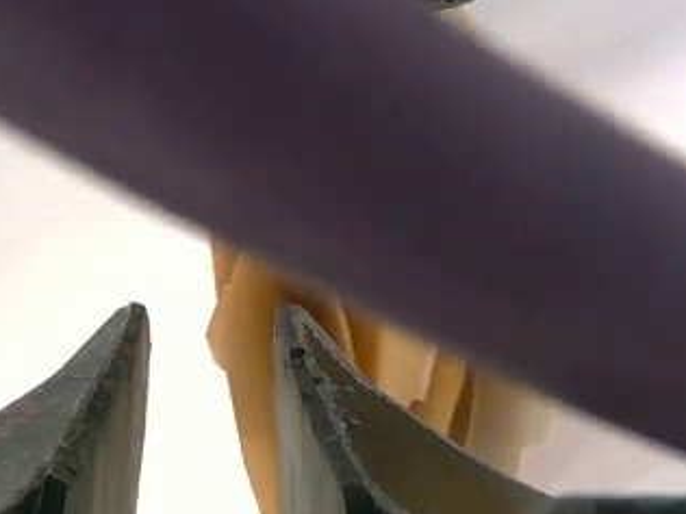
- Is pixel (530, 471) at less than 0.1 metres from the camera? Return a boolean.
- False
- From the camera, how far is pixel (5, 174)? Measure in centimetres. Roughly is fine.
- About 32 centimetres.
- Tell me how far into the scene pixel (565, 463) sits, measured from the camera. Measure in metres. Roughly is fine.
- 0.27 metres from the camera.
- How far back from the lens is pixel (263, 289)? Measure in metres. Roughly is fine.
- Depth: 0.18 metres.
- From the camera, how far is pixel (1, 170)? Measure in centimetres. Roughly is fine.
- It's roughly 32 centimetres from the lens.
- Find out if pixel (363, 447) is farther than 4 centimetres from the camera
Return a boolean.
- True
